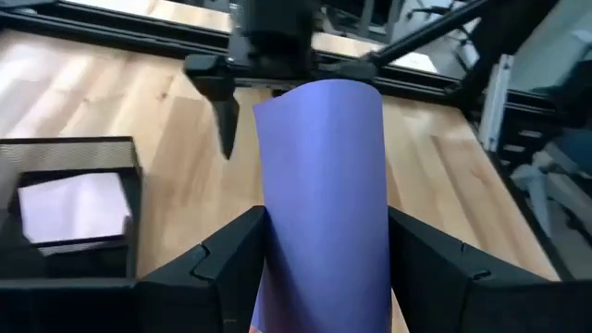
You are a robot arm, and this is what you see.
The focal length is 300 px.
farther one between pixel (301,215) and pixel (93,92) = pixel (93,92)
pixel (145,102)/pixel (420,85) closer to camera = pixel (145,102)
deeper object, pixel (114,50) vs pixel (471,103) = pixel (471,103)
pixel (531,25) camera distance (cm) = 43.5
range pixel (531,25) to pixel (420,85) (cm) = 17.1
